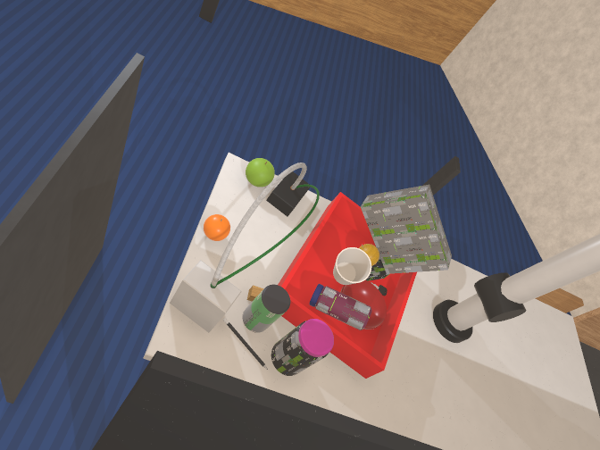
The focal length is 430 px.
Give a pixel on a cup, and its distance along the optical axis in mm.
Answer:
(352, 266), 1117 mm

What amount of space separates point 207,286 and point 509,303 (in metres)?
0.734

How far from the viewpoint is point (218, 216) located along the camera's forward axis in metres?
1.020

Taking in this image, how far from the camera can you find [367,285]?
114.9cm

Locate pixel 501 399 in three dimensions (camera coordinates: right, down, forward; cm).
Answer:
(55.2, 47.9, 119.7)

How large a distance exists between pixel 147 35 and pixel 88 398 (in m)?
2.055

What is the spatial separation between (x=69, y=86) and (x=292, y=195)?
61.60 inches

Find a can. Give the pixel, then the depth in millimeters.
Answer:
[266, 308], 878 millimeters

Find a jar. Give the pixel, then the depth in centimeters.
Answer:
(303, 347), 84.5 centimeters

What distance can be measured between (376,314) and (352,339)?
0.103m

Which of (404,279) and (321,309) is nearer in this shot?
(321,309)

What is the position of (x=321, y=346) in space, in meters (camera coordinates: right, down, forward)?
(0.043, 0.240, 0.853)

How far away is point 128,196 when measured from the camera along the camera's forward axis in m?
1.927

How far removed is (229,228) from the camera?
102.5 centimetres

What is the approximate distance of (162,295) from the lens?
5.764 feet

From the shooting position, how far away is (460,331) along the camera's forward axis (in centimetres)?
121.4

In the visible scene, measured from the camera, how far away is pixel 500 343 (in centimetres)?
131.5

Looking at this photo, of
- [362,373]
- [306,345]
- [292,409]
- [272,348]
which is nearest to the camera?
[292,409]

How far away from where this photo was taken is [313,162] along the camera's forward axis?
2.630m

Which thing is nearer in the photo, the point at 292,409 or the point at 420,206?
the point at 292,409
